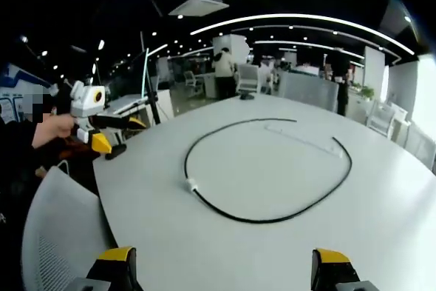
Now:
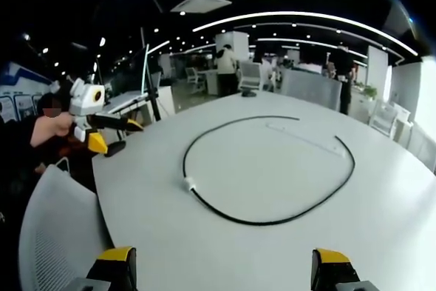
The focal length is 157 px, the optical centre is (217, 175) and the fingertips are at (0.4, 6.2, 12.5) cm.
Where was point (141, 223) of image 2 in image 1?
[143, 223]
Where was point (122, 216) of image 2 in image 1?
[124, 216]
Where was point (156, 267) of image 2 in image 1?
[158, 266]
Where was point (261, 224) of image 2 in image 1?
[261, 222]
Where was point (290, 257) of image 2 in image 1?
[290, 254]
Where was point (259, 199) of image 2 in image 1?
[259, 198]
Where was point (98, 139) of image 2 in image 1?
[102, 139]
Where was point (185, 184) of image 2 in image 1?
[187, 185]
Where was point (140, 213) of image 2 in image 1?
[143, 213]
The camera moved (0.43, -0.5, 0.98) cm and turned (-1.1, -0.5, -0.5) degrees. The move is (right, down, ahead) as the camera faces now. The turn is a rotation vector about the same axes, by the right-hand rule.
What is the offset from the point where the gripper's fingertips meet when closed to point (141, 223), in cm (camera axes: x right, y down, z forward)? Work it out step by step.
Match in image 1: (143, 223)
Lens distortion: too large to triangulate
Depth ≈ 26.8 cm
Right of the camera ≈ -14.8 cm
Down from the camera ≈ 9.3 cm
From the fingertips = (right, down, depth) − fingertips = (-14.8, 9.3, 26.8) − (0.4, 6.2, 12.5) = (-15.2, 3.1, 14.3) cm
Between the fingers? no
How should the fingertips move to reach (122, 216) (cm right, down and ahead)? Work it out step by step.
Match in image 1: (124, 216)
Lens distortion: too large to triangulate
Depth ≈ 28.2 cm
Right of the camera ≈ -20.4 cm
Down from the camera ≈ 8.7 cm
From the fingertips = (right, down, depth) − fingertips = (-20.4, 8.7, 28.2) − (0.4, 6.2, 12.5) = (-20.8, 2.5, 15.7) cm
Between the fingers? no
